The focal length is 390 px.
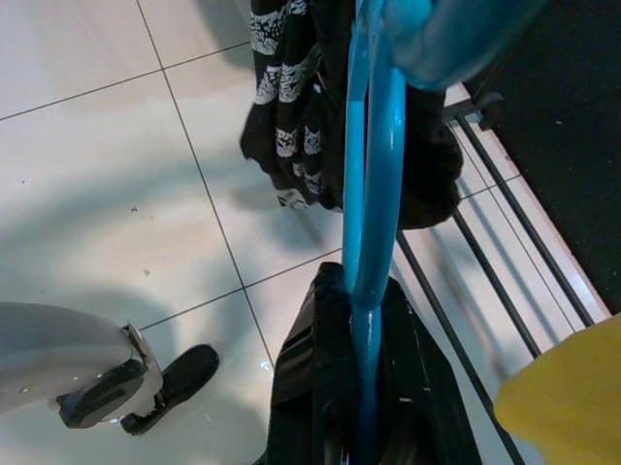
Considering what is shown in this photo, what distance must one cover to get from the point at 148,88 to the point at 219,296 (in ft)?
1.571

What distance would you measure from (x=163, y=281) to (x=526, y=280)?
2.156 ft

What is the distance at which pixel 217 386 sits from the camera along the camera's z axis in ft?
2.125

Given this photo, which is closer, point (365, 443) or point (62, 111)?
point (365, 443)

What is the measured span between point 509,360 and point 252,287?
0.454 meters

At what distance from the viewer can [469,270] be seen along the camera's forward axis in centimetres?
69.6

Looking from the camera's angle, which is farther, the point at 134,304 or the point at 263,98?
the point at 134,304

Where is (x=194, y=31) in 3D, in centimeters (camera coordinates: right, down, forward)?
(-27.6, -44.4, 88.4)

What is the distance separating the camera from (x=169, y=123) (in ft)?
2.607

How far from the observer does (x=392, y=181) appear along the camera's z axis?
65 mm

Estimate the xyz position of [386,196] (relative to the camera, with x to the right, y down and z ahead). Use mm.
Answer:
(12, -5, 65)

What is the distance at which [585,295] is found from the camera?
70.9 centimetres

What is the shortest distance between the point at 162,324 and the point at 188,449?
0.207 metres

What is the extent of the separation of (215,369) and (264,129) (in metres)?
0.438

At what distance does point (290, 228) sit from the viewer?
0.729 m

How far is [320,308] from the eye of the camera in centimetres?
7.7

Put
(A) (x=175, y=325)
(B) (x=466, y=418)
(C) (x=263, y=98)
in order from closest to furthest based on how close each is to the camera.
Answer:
(B) (x=466, y=418) < (C) (x=263, y=98) < (A) (x=175, y=325)

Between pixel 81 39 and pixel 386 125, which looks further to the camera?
pixel 81 39

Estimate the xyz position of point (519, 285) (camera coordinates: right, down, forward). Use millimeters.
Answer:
(369, 109, 695)

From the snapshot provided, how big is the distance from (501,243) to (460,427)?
0.735 metres

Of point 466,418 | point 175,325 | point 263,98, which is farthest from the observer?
point 175,325

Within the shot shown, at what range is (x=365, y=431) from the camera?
6.6 cm

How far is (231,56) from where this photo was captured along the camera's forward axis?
88.4cm
